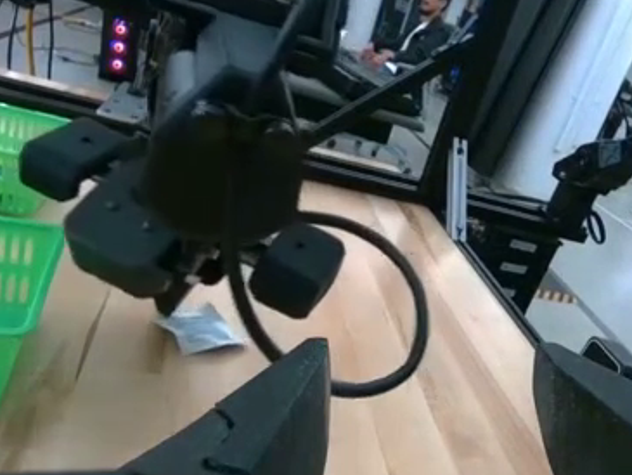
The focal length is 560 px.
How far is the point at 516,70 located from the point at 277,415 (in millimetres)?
3786

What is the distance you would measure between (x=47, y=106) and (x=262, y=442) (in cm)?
71.9

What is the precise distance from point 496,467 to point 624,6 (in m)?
3.45

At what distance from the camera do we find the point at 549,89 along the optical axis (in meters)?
3.40

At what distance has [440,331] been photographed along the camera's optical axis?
477mm

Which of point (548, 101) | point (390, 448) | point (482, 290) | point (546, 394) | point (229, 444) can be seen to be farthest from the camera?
point (548, 101)

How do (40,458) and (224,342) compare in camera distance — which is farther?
(224,342)

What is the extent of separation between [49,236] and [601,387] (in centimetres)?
34.1

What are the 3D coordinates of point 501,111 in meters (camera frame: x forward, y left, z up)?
(3.576, -1.210, 0.819)

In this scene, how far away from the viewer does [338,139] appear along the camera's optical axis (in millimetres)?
929

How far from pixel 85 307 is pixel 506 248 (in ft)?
2.04

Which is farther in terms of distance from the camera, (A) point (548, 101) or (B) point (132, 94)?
(A) point (548, 101)

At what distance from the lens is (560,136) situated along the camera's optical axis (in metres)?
3.33

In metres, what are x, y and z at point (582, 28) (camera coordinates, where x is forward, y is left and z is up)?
(3.231, -1.594, 1.251)

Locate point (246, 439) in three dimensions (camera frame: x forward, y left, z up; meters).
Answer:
(0.068, 0.008, -0.024)

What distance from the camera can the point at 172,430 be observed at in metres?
0.31

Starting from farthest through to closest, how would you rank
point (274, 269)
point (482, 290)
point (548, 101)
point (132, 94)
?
point (548, 101) > point (132, 94) > point (482, 290) > point (274, 269)

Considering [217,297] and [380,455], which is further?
[217,297]

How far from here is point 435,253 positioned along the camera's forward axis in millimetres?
632

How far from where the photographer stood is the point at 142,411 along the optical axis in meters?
0.32

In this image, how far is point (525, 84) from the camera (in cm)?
346.2

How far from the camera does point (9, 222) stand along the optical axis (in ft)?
1.15

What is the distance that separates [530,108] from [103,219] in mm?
3663
